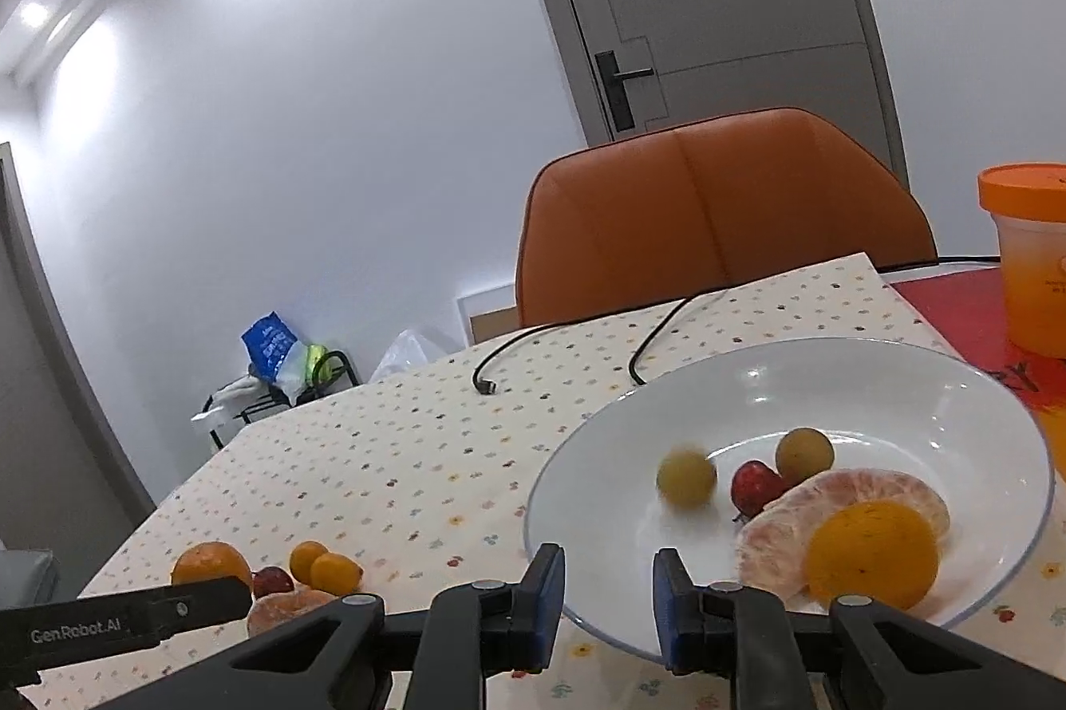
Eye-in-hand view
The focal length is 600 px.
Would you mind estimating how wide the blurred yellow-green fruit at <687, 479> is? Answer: Around 26 millimeters, I'd say.
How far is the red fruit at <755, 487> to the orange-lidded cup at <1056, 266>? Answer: Just about 225 millimeters.
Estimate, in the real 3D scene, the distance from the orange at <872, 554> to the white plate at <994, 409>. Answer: Roughly 105 millimeters.
